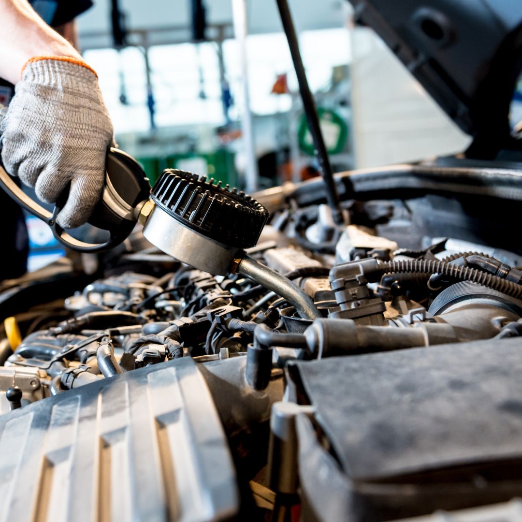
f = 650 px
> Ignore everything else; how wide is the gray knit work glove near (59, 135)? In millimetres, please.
98 mm
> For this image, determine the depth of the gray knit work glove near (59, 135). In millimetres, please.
574 mm
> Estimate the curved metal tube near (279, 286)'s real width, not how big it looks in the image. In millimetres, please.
15 mm
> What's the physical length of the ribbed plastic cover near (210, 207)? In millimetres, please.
94 mm
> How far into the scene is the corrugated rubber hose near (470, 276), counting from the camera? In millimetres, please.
498 mm
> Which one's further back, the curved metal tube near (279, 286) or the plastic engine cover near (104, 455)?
The curved metal tube
